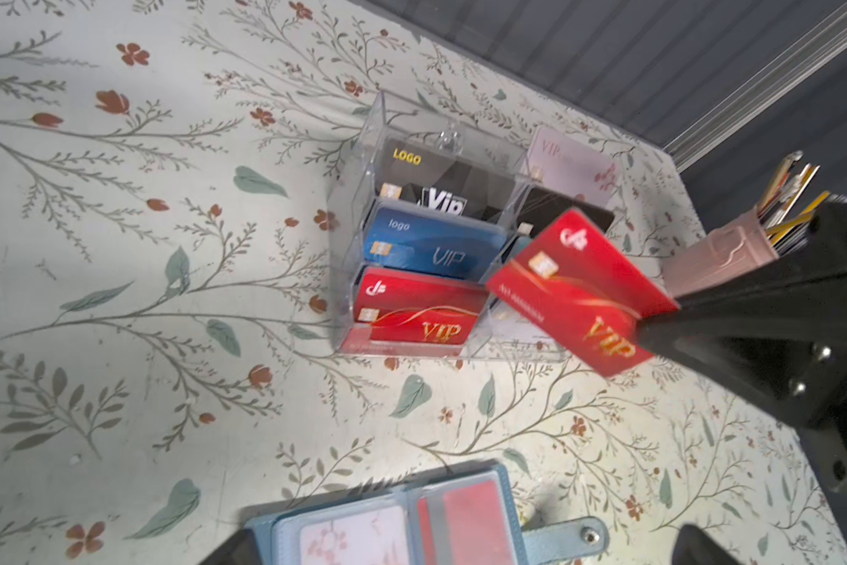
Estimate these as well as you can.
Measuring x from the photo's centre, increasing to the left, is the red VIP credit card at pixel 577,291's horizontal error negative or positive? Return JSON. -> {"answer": "negative"}
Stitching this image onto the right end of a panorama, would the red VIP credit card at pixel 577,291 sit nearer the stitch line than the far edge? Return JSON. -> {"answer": "no"}
